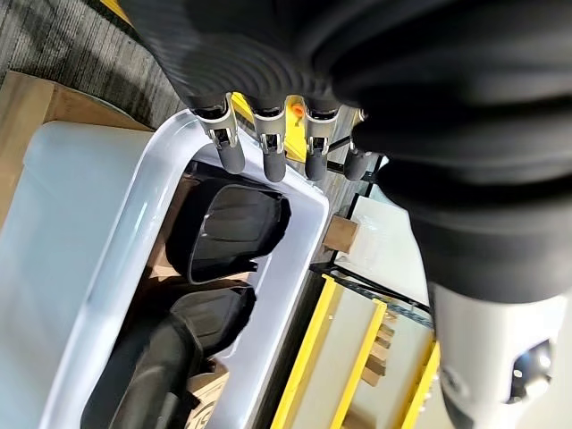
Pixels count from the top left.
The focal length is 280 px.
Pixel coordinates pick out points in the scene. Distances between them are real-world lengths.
Question: Distance of the point at (67, 375) relative to the point at (273, 254)?
Answer: 14.9 inches.

Question: How far are the point at (171, 396) and the point at (296, 33) from each other?
Answer: 16.8 inches.

Question: distance from camera to the point at (194, 129)?
Answer: 8.3 inches.

Question: what is distance of the point at (273, 254) to the camera
Answer: 21.9 inches.

Question: How far is the point at (284, 83) to the point at (194, 129)?
Answer: 5.8 inches.

Question: How far does the point at (171, 396) lie from the point of view of this shot?
Answer: 14.2 inches.

